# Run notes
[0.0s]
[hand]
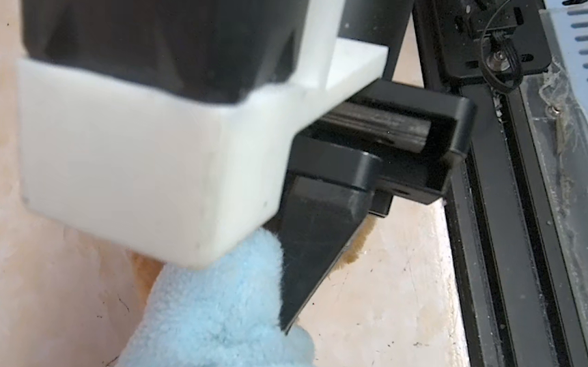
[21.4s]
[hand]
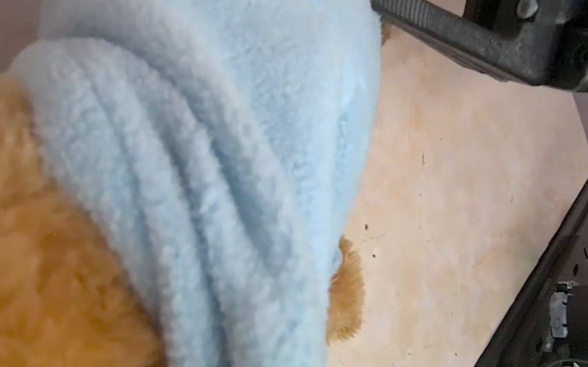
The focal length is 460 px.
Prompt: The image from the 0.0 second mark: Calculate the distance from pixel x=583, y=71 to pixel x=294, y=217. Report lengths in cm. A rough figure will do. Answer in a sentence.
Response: The direct distance between pixel x=583, y=71 and pixel x=294, y=217 works out to 32 cm.

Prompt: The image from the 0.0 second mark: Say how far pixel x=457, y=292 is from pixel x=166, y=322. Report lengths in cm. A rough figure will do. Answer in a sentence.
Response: The direct distance between pixel x=457, y=292 and pixel x=166, y=322 works out to 25 cm.

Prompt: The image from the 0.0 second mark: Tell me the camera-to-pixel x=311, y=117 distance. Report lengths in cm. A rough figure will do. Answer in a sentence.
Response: The camera is separated from pixel x=311, y=117 by 8 cm.

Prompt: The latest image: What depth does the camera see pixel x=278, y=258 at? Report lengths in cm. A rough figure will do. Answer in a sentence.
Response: The camera sees pixel x=278, y=258 at a depth of 7 cm.

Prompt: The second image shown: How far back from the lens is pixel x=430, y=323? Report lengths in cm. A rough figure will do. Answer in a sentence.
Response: The camera is separated from pixel x=430, y=323 by 30 cm.

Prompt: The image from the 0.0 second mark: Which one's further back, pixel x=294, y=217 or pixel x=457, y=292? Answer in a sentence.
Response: Between pixel x=294, y=217 and pixel x=457, y=292, the one lying at greater depth is pixel x=457, y=292.

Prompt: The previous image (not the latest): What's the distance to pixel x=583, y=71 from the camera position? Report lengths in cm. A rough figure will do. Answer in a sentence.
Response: Pixel x=583, y=71 is at a depth of 36 cm.

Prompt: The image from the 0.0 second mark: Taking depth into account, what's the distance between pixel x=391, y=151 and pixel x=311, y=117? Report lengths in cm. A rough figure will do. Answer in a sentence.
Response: The direct distance between pixel x=391, y=151 and pixel x=311, y=117 works out to 6 cm.

